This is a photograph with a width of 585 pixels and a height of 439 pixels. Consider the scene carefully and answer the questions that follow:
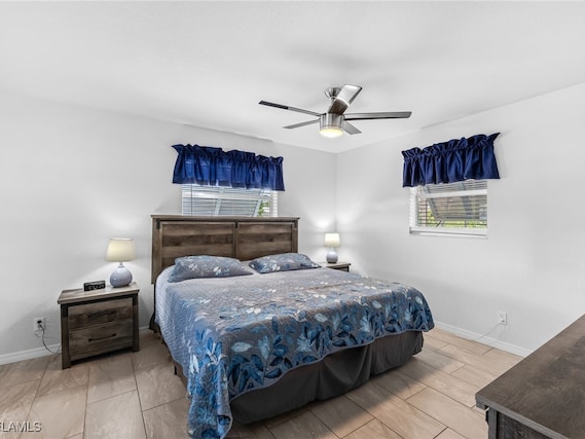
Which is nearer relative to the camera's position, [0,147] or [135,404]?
[135,404]

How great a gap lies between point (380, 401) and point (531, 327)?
6.03 feet

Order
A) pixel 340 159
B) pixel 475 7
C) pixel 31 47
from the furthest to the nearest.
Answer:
pixel 340 159, pixel 31 47, pixel 475 7

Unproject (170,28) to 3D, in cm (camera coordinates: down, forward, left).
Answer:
(-122, 187, 78)

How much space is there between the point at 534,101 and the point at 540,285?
70.7 inches

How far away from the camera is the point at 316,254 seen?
16.2 ft

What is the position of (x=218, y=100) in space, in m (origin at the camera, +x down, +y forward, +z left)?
(-1.21, 2.95, 0.75)

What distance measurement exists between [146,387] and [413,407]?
81.2 inches

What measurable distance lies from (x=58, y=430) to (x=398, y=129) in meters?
4.29

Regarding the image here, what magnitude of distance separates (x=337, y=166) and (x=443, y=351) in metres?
3.28

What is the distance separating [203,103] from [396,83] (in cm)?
192

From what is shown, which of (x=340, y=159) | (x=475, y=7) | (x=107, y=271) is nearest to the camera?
(x=475, y=7)

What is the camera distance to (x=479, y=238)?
3203 mm

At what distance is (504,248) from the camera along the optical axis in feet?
9.84

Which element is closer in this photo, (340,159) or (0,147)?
(0,147)

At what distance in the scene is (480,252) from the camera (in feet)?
10.4

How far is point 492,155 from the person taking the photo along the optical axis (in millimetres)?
3036

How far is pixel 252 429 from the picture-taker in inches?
73.6

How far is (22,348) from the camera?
2.86 meters

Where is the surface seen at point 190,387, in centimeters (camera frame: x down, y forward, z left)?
(101, 176, 61)

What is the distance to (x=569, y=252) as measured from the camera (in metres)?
2.58

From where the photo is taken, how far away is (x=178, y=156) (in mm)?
3674

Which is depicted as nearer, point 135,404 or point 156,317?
point 135,404
